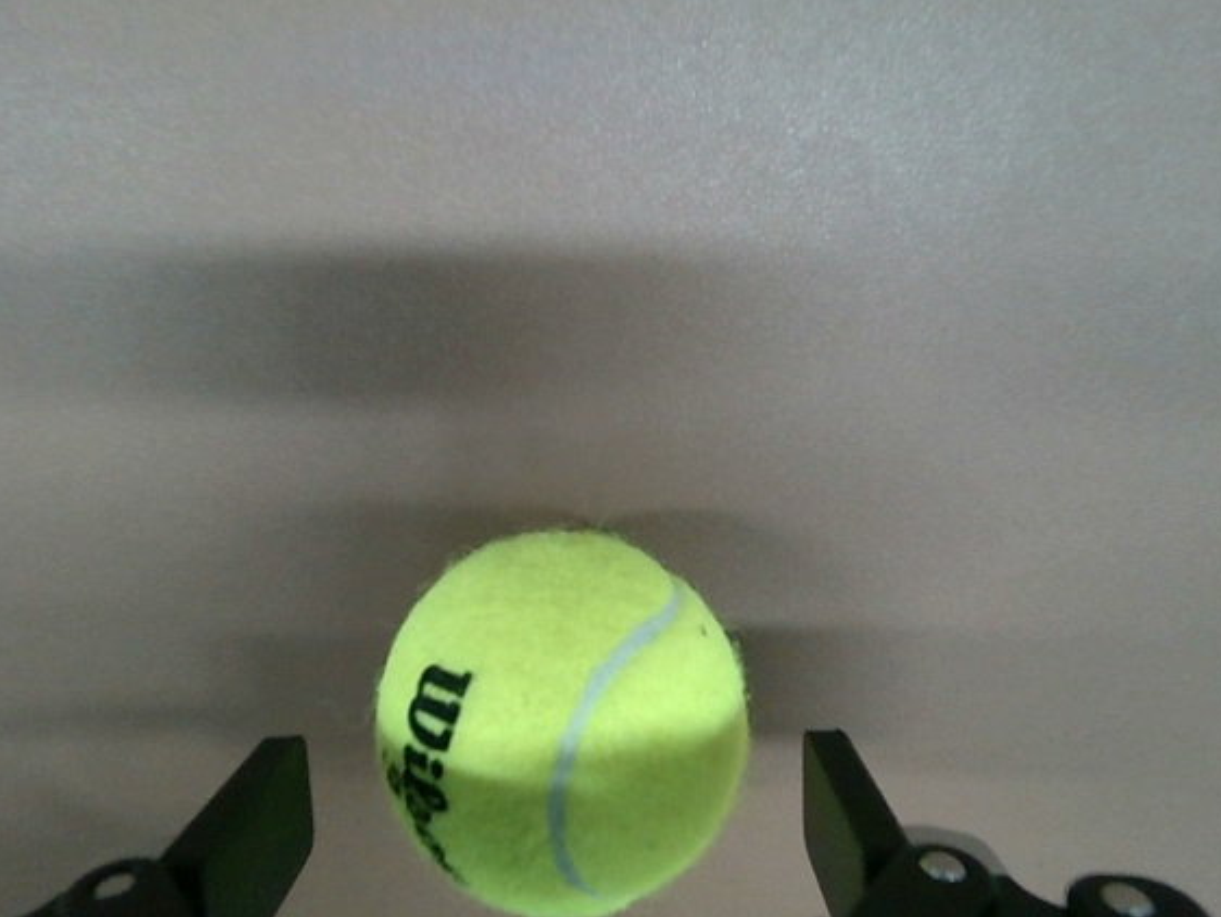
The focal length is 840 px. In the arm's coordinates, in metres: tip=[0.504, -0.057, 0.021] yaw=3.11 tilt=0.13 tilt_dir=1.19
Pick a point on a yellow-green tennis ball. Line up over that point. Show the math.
Yellow-green tennis ball: pixel (561, 707)
Where the gripper would land: (557, 757)
Gap right in the picture ≈ 0.005 m
Gap up in the picture ≈ 0.029 m
Picture right, in the arm's axes = (cos(yaw), sin(yaw)) = (cos(3.11), sin(3.11)) = (-1.000, 0.032)
Picture up, in the arm's axes = (-sin(yaw), cos(yaw)) = (-0.032, -1.000)
Move = gap right * picture right + gap up * picture up = 0.005 * (-1.000, 0.032) + 0.029 * (-0.032, -1.000) = (-0.006, -0.029) m
Target = tip + move = (0.504, -0.057) + (-0.006, -0.029) = (0.498, -0.086) m
Length of the move = sqrt((-0.006)^2 + (-0.029)^2) = 0.030 m
Already lined up (within 0.02 m)? 0.030 >= 0.02, so no
